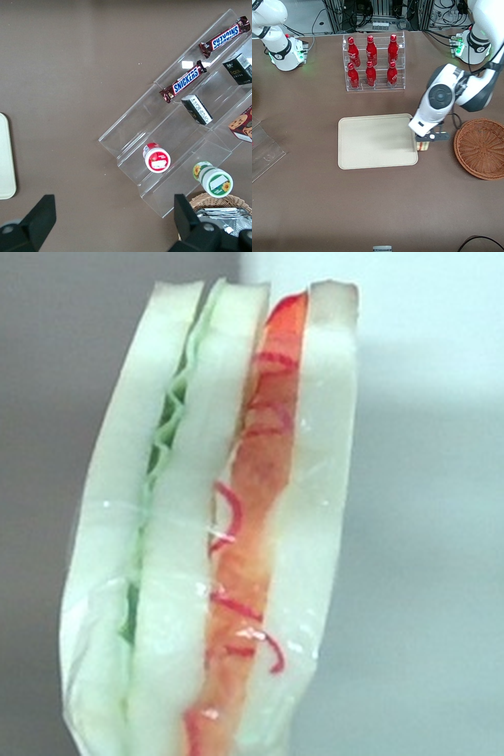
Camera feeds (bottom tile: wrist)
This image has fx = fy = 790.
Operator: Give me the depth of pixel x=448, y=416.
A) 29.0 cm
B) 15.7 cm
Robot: A)
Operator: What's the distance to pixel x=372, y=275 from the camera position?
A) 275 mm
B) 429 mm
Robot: A)
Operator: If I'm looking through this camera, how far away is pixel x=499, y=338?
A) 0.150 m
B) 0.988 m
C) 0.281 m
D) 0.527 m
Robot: C)
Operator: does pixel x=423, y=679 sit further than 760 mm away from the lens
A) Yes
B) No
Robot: B)
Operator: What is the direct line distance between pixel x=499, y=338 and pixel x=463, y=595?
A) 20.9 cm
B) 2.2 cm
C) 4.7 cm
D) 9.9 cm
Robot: D)
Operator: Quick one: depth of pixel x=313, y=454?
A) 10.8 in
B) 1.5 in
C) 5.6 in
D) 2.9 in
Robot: C)
